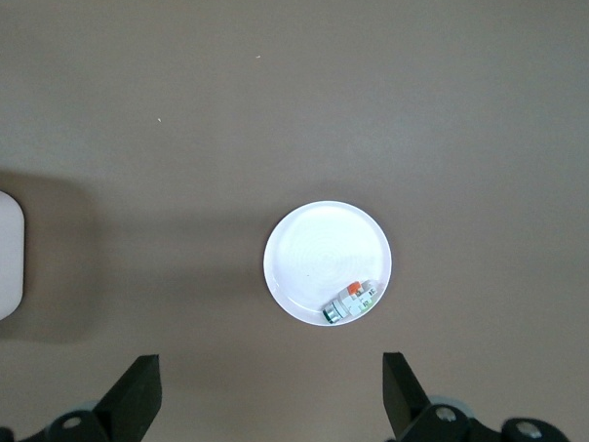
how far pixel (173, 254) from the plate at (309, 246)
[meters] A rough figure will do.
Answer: 0.20m or so.
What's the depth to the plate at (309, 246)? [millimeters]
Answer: 554mm.
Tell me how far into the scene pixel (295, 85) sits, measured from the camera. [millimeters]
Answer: Looks like 532mm.
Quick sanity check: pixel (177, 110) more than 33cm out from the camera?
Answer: Yes
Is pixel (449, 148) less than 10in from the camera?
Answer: No
